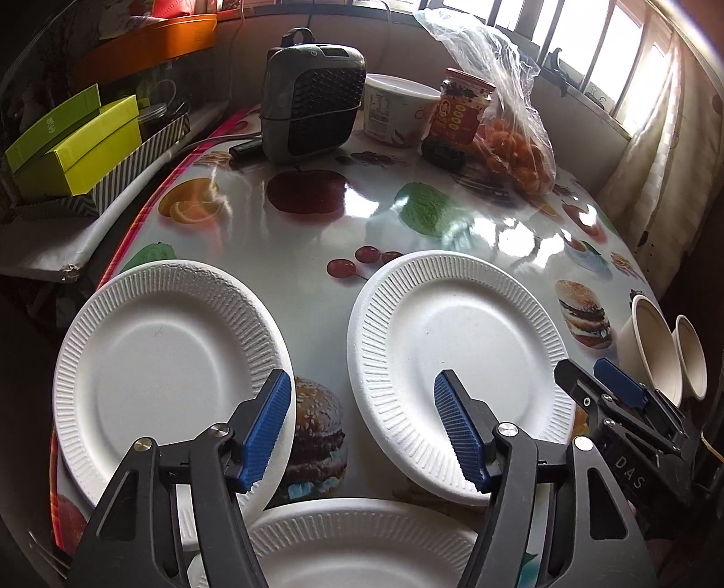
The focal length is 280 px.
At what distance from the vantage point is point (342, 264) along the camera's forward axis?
20.1 cm

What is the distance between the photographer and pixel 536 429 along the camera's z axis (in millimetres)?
145

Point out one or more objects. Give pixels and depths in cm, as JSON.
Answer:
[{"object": "table", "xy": [316, 235], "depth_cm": 21.4}, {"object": "white tub", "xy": [398, 109], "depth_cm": 29.0}, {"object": "red jar", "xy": [457, 117], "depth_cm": 26.5}, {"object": "grey heater", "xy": [311, 99], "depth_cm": 20.7}]

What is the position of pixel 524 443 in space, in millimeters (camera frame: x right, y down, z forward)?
(48, 41, 63)

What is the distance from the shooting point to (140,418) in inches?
4.41

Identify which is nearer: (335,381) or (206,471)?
(206,471)

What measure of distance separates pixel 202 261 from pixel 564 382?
267 mm

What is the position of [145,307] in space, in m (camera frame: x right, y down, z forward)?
(-0.141, 0.003, 0.143)

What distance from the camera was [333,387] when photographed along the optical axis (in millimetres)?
151

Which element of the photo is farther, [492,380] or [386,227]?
[386,227]

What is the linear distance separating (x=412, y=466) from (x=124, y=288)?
20.3cm

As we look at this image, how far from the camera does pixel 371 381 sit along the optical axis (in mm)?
132

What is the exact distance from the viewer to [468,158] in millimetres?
344

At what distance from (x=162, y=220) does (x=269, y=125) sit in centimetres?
13.5

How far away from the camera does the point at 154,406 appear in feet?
0.388

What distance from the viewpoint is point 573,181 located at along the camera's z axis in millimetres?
435

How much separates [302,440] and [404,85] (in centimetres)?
40.5
